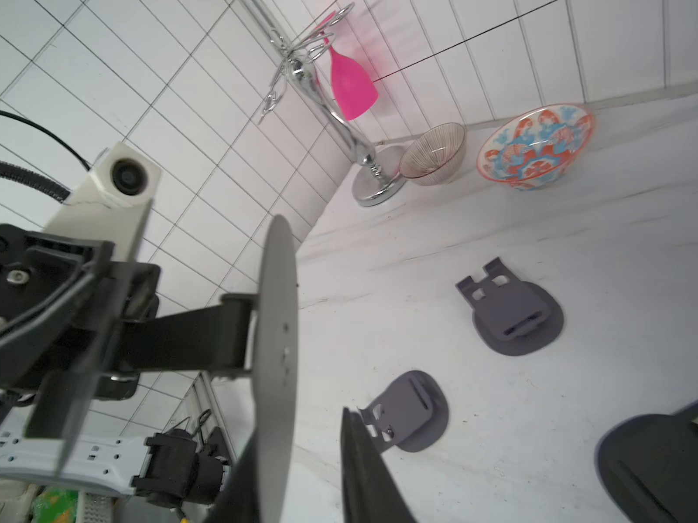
<question>So how much further back is pixel (554, 131) than pixel (550, 426), then? No need to be exact.</question>
<answer>about 13 cm</answer>
<question>I need to know: is pixel (558, 150) nearer the camera than pixel (604, 403) is? Reply YES or NO.</question>
<answer>NO</answer>
<question>What is the distance between the camera and pixel (388, 203)? No need to be exact.</question>
<answer>about 62 cm</answer>
<question>Report the depth value at pixel (170, 253). No need to be exact.</question>
<answer>about 63 cm</answer>
